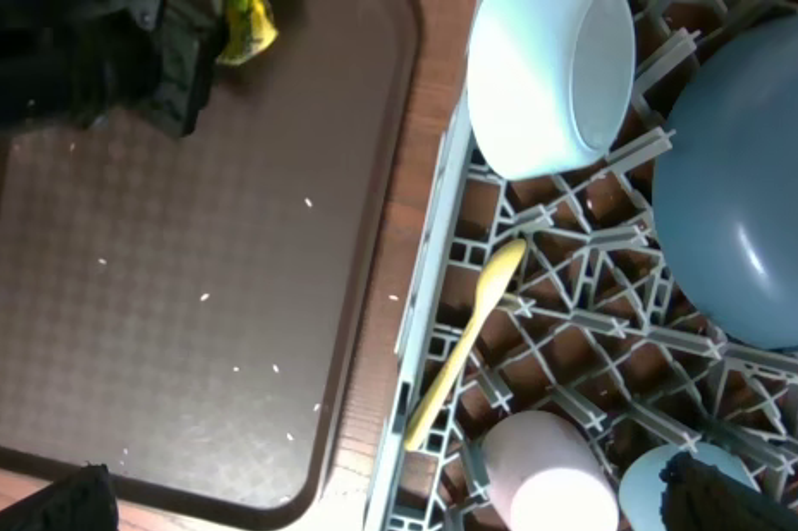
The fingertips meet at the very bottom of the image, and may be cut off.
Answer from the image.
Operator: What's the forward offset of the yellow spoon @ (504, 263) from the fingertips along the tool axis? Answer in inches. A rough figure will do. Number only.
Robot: 10
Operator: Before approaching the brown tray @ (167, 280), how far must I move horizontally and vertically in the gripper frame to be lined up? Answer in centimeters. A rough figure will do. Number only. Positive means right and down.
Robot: -16, 8
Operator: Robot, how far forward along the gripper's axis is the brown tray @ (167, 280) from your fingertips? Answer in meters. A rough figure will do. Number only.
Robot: 0.31
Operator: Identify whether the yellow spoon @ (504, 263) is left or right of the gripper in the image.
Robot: right
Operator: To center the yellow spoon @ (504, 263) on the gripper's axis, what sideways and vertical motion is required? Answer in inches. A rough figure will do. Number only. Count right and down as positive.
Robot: 3, 2
